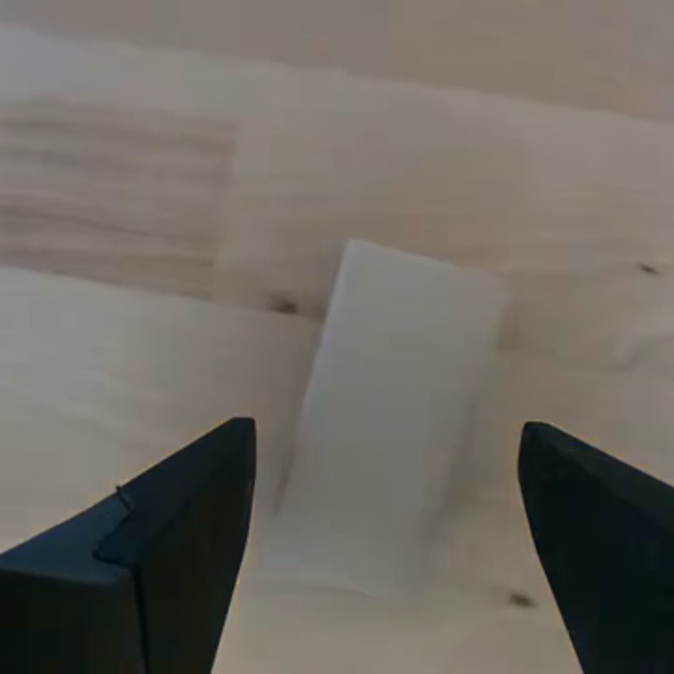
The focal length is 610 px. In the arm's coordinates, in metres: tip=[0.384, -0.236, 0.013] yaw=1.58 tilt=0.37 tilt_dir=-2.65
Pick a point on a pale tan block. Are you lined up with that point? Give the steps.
Pale tan block: pixel (384, 422)
Going straight down, the gripper lands at: (399, 431)
Error right in the image ≈ -0.003 m
Error up in the image ≈ 0.002 m
Image right, in the arm's axes = (cos(yaw), sin(yaw)) = (cos(1.58), sin(1.58)) = (-0.009, 1.000)
Image up, in the arm's axes = (-sin(yaw), cos(yaw)) = (-1.000, -0.009)
Move = error right × image right + error up × image up = -0.003 × (-0.009, 1.000) + 0.002 × (-1.000, -0.009) = (-0.002, -0.003) m
New position = tip + move = (0.384, -0.236) + (-0.002, -0.003) = (0.382, -0.239) m
Length of the move = √((-0.002)² + (-0.003)²) = 0.004 m
Lined up (within 0.02 m)? 0.004 < 0.02, so yes
